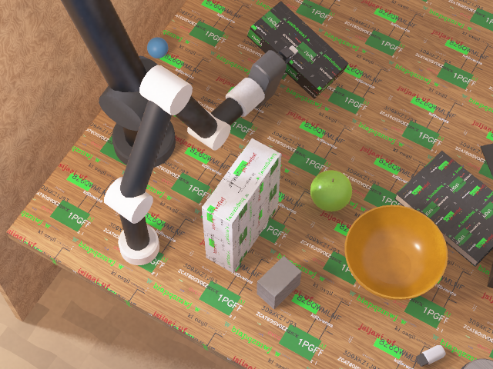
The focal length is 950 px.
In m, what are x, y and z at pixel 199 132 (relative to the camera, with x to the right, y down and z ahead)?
(-0.082, -0.092, 1.680)

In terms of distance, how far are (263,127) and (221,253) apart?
1.025 ft

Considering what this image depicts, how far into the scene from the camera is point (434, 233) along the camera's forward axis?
5.557 feet

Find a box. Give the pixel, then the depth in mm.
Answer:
(242, 205), 1552 mm

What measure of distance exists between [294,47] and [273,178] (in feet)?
1.022

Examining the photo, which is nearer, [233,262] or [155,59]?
[233,262]

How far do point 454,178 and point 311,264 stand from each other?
12.54 inches

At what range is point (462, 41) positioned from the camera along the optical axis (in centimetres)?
196.3

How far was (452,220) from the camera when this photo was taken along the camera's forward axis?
1.742 m

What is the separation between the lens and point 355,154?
183.4cm

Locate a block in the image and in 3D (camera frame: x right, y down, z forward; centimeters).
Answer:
(279, 282), at (5.7, 17.0, 164.2)

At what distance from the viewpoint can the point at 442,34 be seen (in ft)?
6.463

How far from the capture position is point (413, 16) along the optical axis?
6.538ft

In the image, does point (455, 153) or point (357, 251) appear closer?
point (357, 251)

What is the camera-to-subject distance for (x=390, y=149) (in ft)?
6.034

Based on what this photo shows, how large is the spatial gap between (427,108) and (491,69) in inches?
6.65

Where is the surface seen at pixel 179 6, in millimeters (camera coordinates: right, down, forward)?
(-162, -428, 2280)

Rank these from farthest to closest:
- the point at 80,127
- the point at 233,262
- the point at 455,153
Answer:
the point at 80,127 > the point at 455,153 > the point at 233,262

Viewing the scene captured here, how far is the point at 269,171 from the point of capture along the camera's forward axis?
1584mm
